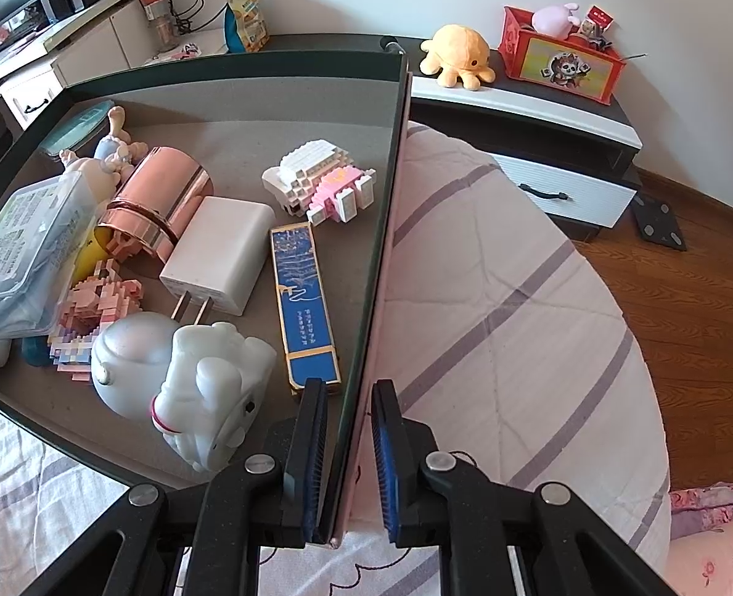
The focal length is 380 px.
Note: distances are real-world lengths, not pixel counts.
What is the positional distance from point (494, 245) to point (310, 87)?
0.148 metres

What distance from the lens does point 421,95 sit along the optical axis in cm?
80.4

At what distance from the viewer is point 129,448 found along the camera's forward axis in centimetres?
13.5

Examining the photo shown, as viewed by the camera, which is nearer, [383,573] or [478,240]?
[383,573]

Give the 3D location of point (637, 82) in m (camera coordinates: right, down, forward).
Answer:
(0.941, -0.729, 0.894)

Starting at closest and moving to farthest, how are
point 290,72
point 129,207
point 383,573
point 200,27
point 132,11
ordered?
point 383,573 < point 129,207 < point 290,72 < point 132,11 < point 200,27

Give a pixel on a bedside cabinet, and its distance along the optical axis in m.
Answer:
(531, 121), 0.796 m

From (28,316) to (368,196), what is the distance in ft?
0.548

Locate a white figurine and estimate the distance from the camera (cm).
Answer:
[193,375], 10.3 cm

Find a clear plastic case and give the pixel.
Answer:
(21, 258)

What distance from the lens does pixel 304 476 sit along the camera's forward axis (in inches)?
2.88

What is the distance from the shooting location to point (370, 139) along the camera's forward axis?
226mm

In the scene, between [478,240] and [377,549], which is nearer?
[377,549]

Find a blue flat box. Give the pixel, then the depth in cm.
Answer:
[304, 300], 15.4 cm

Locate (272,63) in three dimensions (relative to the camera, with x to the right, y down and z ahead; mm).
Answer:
(-57, -147, 201)

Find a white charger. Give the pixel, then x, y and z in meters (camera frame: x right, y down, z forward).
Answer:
[221, 255], at (-0.063, -0.019, 0.156)

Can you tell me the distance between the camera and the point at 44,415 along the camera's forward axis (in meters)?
0.137

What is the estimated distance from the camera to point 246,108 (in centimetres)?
23.0

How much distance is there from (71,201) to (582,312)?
26.2 cm

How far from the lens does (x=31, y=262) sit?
0.375ft

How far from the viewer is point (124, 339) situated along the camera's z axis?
0.113 m

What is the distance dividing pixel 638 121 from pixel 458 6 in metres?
0.781
